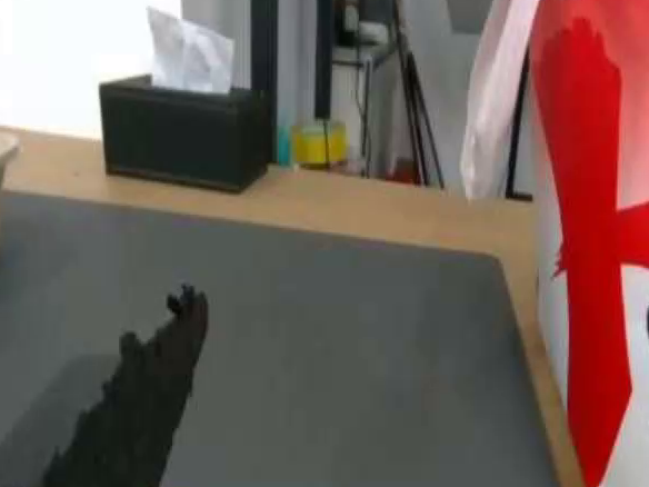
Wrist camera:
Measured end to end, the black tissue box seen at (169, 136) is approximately 0.23 m.
